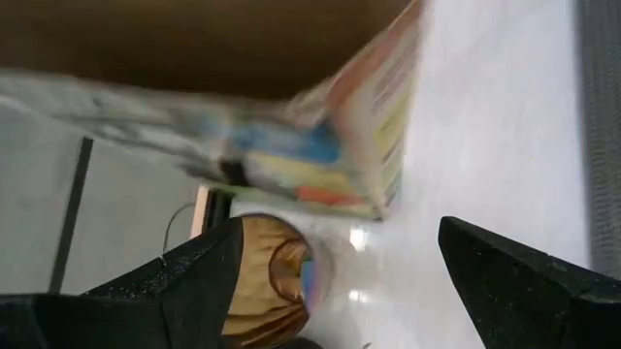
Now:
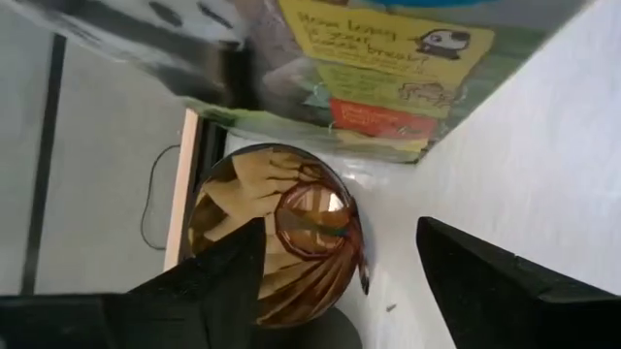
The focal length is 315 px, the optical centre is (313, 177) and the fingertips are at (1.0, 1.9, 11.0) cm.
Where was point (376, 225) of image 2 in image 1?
[349, 271]
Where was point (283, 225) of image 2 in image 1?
[276, 274]
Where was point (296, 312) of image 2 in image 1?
[279, 336]
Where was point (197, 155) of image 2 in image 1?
[208, 215]
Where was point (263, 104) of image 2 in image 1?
[252, 185]
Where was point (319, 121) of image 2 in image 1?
[291, 195]
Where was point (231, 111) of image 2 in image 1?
[232, 186]
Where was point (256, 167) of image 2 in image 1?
[248, 228]
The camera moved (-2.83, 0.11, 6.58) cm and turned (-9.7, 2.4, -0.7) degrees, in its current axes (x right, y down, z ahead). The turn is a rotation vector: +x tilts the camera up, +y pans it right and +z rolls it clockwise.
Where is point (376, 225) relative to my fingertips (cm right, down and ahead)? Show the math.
Same point in image 1: (349, 271)
Lens distortion: small
Without the rotation = (349, 271) rotated by (9.7, -2.4, 0.7) degrees = (334, 215)
Parallax in x = 334 − 376 = -42 px
Pixels from centre = 334 − 313 = 21 px
Depth = (focal length × move right − pixels from centre × move ahead) ÷ parallax = (315 × (-2.83) − 21 × 6.58) ÷ (-42) = (-891.45 − 138.18) ÷ (-42) = -1029.63 ÷ (-42) = 24.5 cm
Right of the camera = (x − centre x) × depth ÷ focal length = (376 − 313) × 24.5 ÷ 315 = 4.9 cm
Down from the camera = (y − centre y) × depth ÷ focal length = (225 − 177) × 24.5 ÷ 315 = 3.7 cm
From the fingertips = (right, down, depth) − fingertips = (4.9, 3.7, 24.5) − (1.0, 1.9, 11.0) = (3.9, 1.8, 13.5) cm
Between the fingers? no
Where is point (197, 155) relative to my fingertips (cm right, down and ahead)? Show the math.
Same point in image 1: (208, 215)
Lens distortion: small
Without the rotation = (208, 215) rotated by (9.7, -2.4, 0.7) degrees = (194, 160)
Parallax in y = 160 − 155 = 5 px, too small to triangulate
Depth by eye ≈ 27.2 cm
Right of the camera = (x − centre x) × depth ÷ focal length = (197 − 313) × 27.2 ÷ 315 = -10.0 cm
Down from the camera = (y − centre y) × depth ÷ focal length = (155 − 177) × 27.2 ÷ 315 = -1.9 cm
From the fingertips = (right, down, depth) − fingertips = (-10.0, -1.9, 27.2) − (1.0, 1.9, 11.0) = (-11.0, -3.8, 16.2) cm
Between the fingers? no
